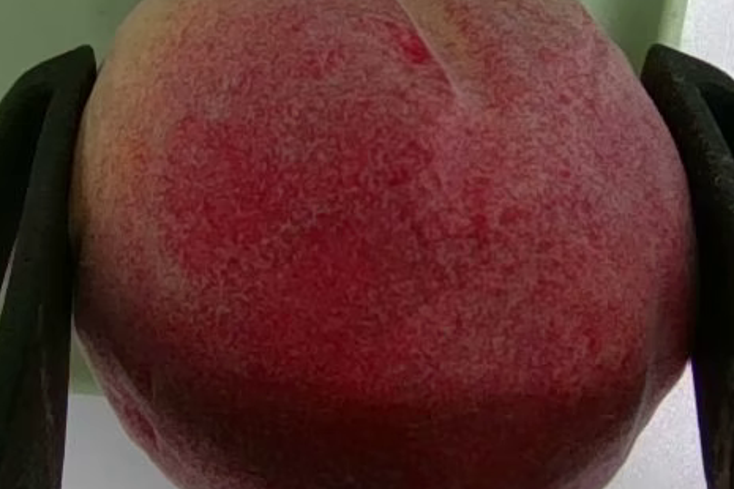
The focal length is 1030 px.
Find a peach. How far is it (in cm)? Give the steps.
Pixel: (382, 190)
Opposite edges: (73, 211), (690, 313)
Size in the image = sqrt((690 - 73)**2 + (313 - 211)**2) = 625 px
Real size ~ 6.3 cm
Depth = focal length * real size / size in the image = 1030 * 6.3 / 625 = 10.4 cm
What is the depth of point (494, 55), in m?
0.103
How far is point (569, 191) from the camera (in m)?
0.097
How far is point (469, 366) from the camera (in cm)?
9.2
